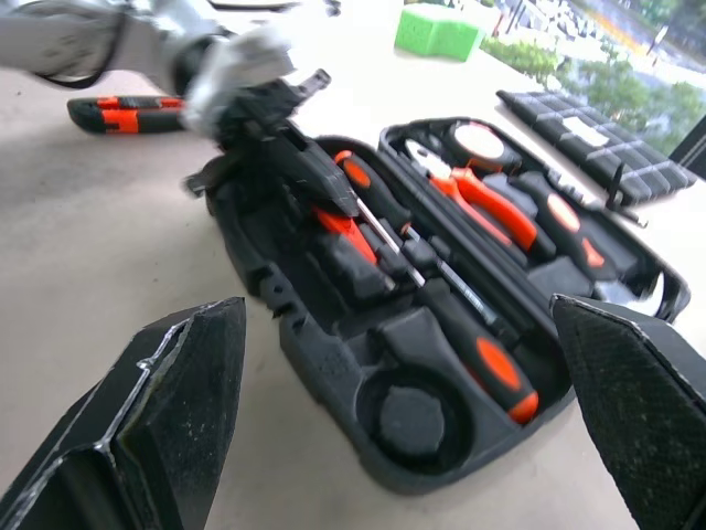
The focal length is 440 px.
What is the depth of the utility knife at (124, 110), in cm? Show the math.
Physical span ~ 2.9 cm
Edge pixels: (124, 96), (124, 134)
Span in pixels = 134 - 96 = 38 px
Depth = focal length * physical span / span in pixels = 440 * 2.9 / 38 = 33.6 cm
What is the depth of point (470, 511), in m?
0.200
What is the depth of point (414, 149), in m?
0.344
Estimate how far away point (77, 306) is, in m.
0.227
